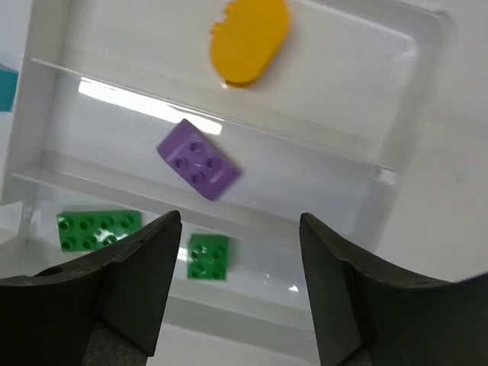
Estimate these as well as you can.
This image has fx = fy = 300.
From the viewpoint of someone looking back toward the camera, is the tray at [427, 30] on their right or left? Left
Pushing it away from the image centre, which direction does the tray at [427, 30] go: right or left? Right
